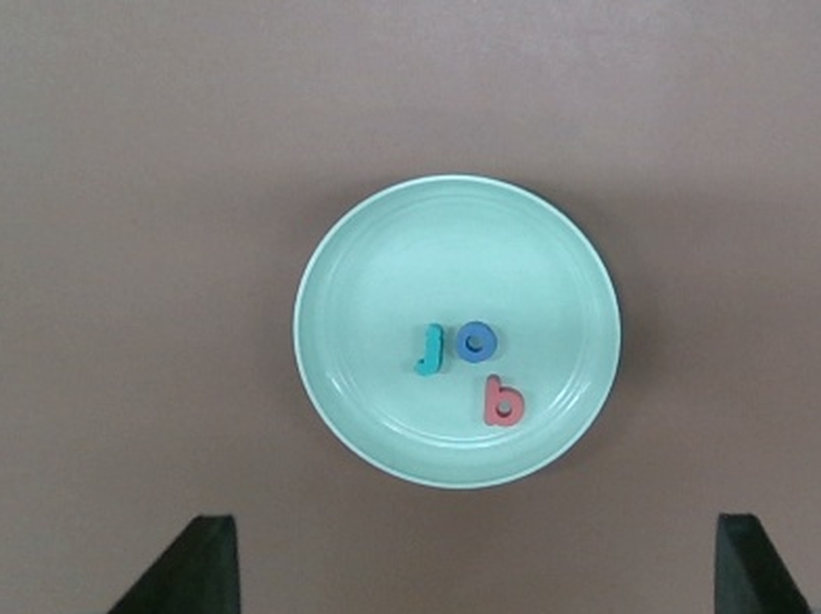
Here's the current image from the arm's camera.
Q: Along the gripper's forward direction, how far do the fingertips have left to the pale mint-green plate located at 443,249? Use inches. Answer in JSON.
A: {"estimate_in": 13.5}
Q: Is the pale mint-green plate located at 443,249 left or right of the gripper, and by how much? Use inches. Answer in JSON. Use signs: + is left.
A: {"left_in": 1.7}
